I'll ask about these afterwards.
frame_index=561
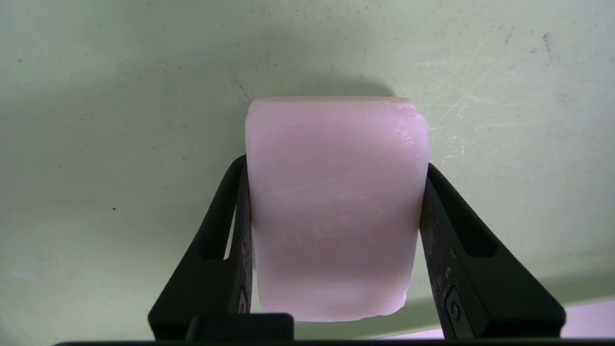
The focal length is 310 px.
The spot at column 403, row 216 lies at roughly 0.107m from the camera.
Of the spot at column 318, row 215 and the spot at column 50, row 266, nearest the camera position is the spot at column 318, row 215.
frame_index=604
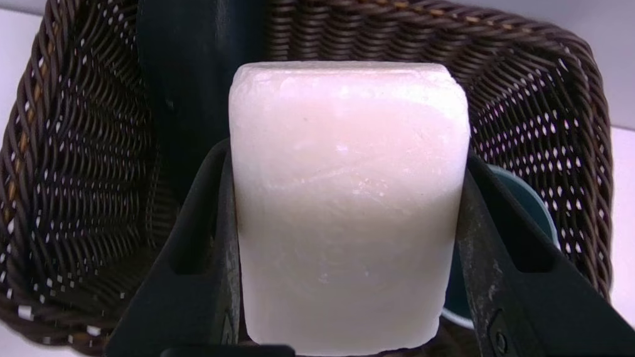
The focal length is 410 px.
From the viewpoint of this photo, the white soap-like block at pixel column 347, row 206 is 0.109m away.
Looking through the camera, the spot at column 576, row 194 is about 0.223m away.
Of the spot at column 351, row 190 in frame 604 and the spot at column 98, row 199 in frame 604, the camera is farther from the spot at column 98, row 199 in frame 604.
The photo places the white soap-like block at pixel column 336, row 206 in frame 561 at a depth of 0.105m.
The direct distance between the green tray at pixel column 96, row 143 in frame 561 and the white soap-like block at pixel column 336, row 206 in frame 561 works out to 0.099m.
